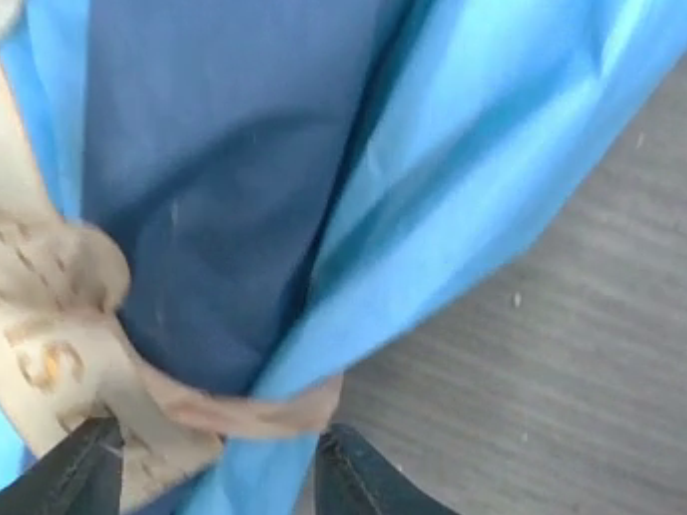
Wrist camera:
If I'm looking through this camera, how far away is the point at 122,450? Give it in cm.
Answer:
Roughly 15.3 centimeters from the viewpoint.
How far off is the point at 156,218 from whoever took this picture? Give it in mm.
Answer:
Estimated at 156 millimeters.
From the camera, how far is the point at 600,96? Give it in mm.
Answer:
Approximately 159 millimeters.
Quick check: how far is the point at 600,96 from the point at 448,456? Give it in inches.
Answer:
My estimate is 4.1 inches.
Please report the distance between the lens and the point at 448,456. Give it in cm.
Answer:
I'd estimate 22.5 centimeters.
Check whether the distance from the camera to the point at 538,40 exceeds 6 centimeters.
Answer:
Yes
